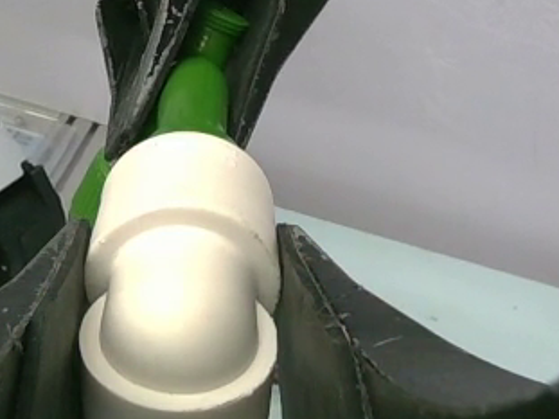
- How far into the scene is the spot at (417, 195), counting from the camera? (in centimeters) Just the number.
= 84.6
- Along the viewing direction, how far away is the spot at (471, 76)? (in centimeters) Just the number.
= 74.8
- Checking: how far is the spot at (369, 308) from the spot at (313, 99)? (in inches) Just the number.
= 27.4
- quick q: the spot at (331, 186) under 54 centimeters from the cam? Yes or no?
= no
